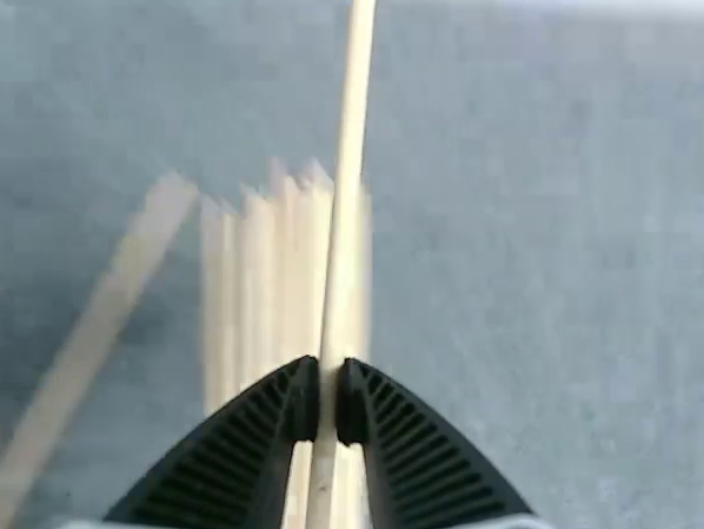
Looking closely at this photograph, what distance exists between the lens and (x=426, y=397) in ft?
0.793

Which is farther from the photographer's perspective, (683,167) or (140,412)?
(683,167)

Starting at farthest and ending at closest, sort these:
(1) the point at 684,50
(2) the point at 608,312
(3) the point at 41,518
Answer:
(1) the point at 684,50 > (2) the point at 608,312 > (3) the point at 41,518

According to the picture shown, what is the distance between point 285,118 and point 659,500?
25.6 cm

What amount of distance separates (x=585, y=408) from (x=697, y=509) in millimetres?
64

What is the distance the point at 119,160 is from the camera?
0.887 feet

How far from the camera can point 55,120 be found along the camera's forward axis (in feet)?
0.904

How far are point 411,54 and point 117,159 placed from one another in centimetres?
16.7

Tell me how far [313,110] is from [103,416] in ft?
0.590

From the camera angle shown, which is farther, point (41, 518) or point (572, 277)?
point (572, 277)

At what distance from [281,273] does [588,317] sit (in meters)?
0.151

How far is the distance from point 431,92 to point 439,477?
24.5cm

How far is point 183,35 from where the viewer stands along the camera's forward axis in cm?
29.5

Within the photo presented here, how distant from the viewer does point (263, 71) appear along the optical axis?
11.48 inches

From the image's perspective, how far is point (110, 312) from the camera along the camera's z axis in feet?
0.806

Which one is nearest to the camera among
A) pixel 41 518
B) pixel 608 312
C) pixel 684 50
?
pixel 41 518

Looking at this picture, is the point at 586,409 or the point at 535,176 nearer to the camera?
the point at 586,409

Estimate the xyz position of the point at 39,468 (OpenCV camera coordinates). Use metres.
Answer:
(-0.130, 0.084, 0.223)

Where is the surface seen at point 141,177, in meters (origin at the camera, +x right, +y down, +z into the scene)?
(-0.104, -0.043, 0.268)

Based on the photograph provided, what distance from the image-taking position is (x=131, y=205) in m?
0.263

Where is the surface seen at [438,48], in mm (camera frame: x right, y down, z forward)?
(49, -123, 304)

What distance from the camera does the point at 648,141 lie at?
29.2 cm

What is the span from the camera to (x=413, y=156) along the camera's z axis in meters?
0.281
